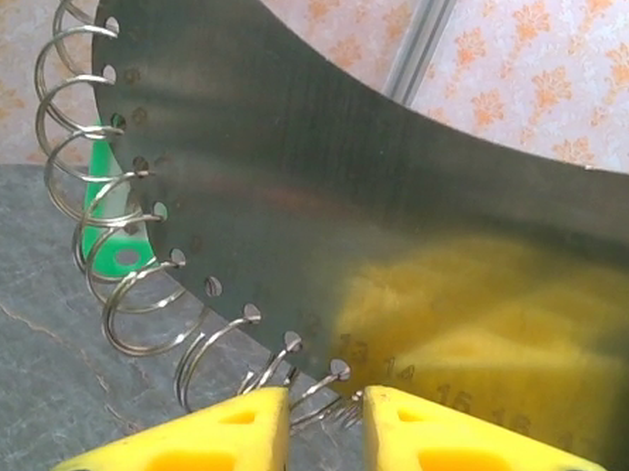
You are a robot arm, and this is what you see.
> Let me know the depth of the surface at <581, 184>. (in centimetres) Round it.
8 cm
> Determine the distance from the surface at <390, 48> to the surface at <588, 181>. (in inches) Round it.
31 in
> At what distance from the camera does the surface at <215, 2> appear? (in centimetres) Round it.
10 cm
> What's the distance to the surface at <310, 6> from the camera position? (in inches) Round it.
27 in
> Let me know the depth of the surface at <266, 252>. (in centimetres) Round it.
10 cm
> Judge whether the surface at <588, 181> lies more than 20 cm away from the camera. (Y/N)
N
